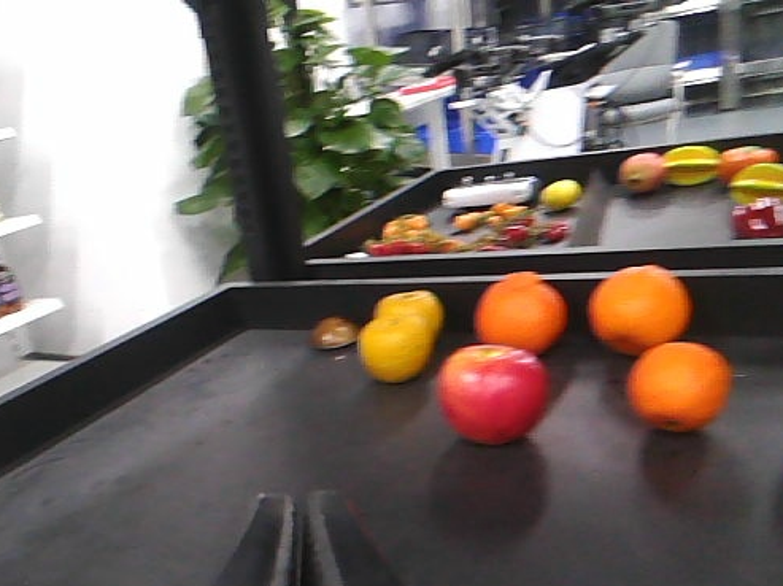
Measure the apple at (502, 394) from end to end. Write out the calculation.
Real span ≈ 9.8 cm
Opposite edges: (437, 394), (548, 394)
Span in pixels = 548 − 437 = 111 px
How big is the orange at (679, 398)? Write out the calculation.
Real span ≈ 7.6 cm
Opposite edges: (679, 342), (679, 431)
Span in pixels = 431 − 342 = 89 px
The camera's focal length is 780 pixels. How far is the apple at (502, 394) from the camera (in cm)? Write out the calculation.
Distance from the camera = focal length × real span ÷ span in pixels = 780 × 9.8 ÷ 111 = 68.9 cm
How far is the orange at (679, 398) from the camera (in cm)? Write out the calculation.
Distance from the camera = focal length × real span ÷ span in pixels = 780 × 7.6 ÷ 89 = 66.6 cm
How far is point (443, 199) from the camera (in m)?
1.803
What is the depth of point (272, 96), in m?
1.122
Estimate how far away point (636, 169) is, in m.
1.479
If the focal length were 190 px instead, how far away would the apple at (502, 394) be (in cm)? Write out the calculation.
Distance from the camera = focal length × real span ÷ span in pixels = 190 × 9.8 ÷ 111 = 16.8 cm
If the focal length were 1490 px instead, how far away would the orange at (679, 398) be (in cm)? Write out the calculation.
Distance from the camera = focal length × real span ÷ span in pixels = 1490 × 7.6 ÷ 89 = 127.2 cm
